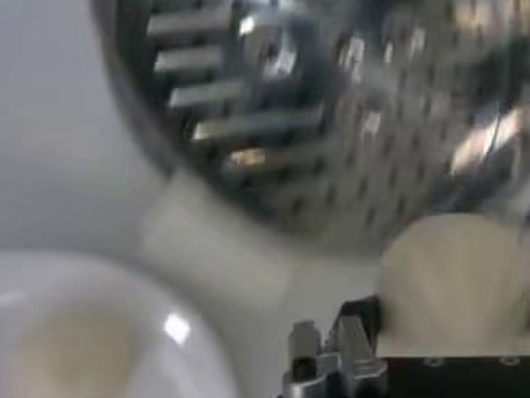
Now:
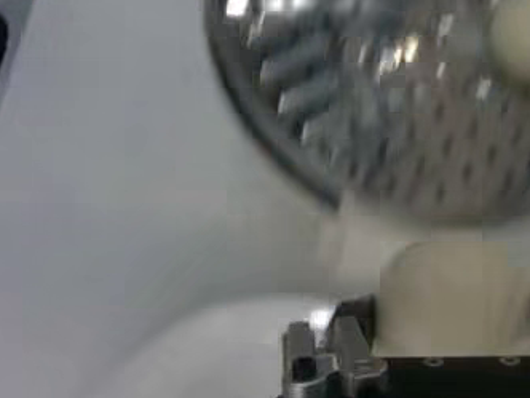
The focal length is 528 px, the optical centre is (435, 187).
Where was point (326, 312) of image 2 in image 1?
[149, 290]
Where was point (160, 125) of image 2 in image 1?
[29, 49]
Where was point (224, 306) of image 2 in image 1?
[34, 253]
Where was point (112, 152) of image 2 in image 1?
out of view
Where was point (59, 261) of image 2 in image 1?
out of view
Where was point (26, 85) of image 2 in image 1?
out of view
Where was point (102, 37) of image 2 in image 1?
out of view
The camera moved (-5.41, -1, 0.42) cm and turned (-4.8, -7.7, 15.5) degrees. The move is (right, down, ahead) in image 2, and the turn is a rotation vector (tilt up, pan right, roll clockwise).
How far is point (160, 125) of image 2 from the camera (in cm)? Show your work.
Match in image 1: (29, 49)
Lens distortion: too large to triangulate
Depth ≈ 43.8 cm
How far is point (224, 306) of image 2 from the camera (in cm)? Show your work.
Match in image 1: (34, 253)
Lens distortion: too large to triangulate
Depth ≈ 42.4 cm
